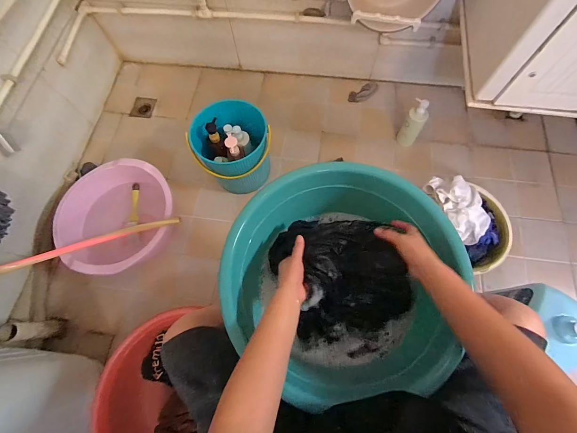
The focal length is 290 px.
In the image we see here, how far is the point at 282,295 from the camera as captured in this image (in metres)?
0.463

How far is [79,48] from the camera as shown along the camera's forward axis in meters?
1.160

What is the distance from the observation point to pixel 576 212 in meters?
1.132

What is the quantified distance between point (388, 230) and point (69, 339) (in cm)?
114.4

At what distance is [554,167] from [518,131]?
0.657 ft

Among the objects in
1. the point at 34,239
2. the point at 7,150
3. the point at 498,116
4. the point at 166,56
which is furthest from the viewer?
the point at 166,56

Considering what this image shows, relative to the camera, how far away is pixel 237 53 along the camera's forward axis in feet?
4.223

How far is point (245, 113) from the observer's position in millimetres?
966

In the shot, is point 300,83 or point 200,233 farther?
point 300,83

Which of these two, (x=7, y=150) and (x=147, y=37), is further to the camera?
(x=147, y=37)

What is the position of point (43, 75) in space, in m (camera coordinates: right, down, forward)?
(-0.875, -0.504, 1.023)

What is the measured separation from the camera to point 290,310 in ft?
1.489

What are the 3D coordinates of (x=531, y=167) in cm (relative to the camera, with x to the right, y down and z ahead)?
(99.6, -20.2, 117.8)

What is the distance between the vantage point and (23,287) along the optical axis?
100.8 cm

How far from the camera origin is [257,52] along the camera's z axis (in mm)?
1265

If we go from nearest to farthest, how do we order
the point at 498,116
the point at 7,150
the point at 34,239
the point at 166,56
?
1. the point at 7,150
2. the point at 34,239
3. the point at 498,116
4. the point at 166,56

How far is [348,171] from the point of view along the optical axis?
59.0cm

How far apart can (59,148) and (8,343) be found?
689mm

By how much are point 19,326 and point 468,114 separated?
1.767 m

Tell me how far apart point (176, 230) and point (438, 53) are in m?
1.246

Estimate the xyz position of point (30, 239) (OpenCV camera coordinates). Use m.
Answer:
(-0.925, 0.082, 1.030)

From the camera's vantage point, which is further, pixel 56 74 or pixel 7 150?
pixel 56 74

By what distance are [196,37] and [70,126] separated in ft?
2.115
